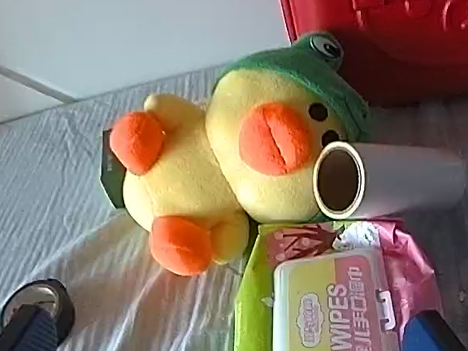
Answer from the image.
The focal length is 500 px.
Would light from a torch held at the yellow duck plush @ column 232, row 161 have to travel left or right across the picture to reach the white roll @ column 354, row 179?
A: left
B: right
B
From the camera's view, which of left or right makes the statement 'the white roll @ column 354, row 179 lies to the ___ of the yellow duck plush @ column 232, row 161' true?
A: right
B: left
A
